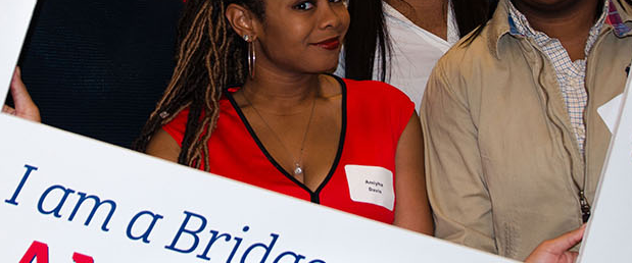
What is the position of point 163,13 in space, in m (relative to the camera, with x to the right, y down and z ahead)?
(-0.25, -0.19, 1.55)

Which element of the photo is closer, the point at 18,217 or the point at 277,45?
the point at 18,217

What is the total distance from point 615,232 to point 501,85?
402 millimetres

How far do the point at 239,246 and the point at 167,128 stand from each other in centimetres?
42

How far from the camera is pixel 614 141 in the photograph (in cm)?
105

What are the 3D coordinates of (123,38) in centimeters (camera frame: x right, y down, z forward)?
(-30, -14, 147)

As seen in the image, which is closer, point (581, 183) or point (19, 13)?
point (19, 13)

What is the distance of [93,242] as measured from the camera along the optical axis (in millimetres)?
1015

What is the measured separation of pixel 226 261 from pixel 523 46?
2.10 ft

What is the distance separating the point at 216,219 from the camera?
1.01 meters

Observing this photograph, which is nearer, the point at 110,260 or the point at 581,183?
the point at 110,260

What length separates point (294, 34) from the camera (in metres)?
1.40

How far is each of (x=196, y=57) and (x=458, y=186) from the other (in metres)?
0.45

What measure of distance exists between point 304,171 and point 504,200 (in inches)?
11.2

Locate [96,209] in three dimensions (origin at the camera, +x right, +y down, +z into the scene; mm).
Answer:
(-227, 80, 1005)

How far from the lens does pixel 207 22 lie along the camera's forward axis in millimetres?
1510

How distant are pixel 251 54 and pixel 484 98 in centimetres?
36

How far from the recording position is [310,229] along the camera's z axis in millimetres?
1023

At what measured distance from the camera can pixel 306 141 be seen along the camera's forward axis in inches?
55.3

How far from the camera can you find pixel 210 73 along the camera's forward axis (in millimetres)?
1469

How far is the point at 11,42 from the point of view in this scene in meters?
0.99
